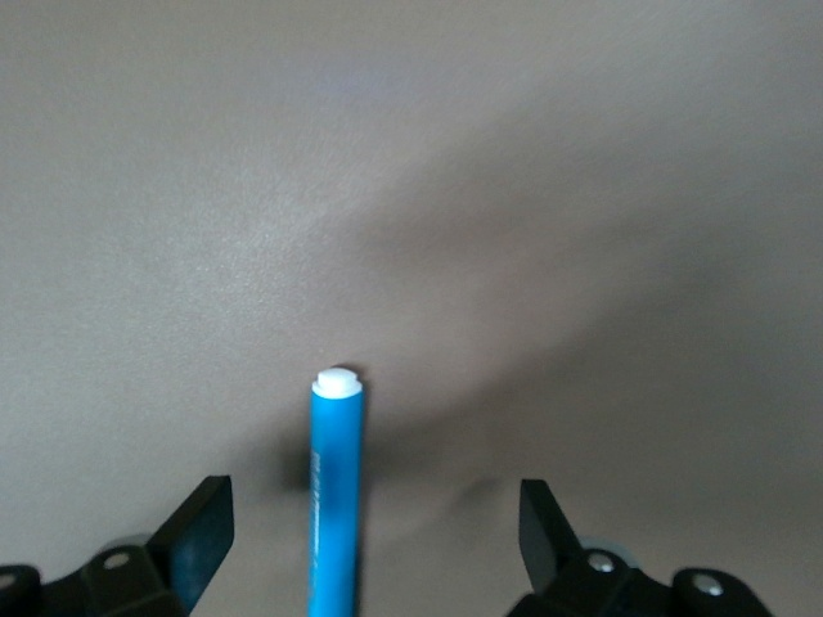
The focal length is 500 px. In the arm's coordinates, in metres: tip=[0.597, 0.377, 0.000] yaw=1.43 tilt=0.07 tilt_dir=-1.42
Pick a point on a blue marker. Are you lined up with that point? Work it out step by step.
Blue marker: at (337, 501)
Going straight down, the gripper lands at: (383, 486)
Offset right in the picture ≈ -0.013 m
Offset up in the picture ≈ -0.001 m
Picture right, in the arm's axes = (cos(yaw), sin(yaw)) = (cos(1.43), sin(1.43)) = (0.140, 0.990)
Picture up, in the arm's axes = (-sin(yaw), cos(yaw)) = (-0.990, 0.140)
Move = offset right × picture right + offset up × picture up = -0.013 × (0.140, 0.990) + (-0.001) × (-0.990, 0.140) = (-0.001, -0.013) m
Target = tip + move = (0.597, 0.377) + (-0.001, -0.013) = (0.596, 0.364) m
Distance to move = √((-0.001)² + (-0.013)²) = 0.013 m
Lined up (within 0.02 m)? 0.013 < 0.02, so yes
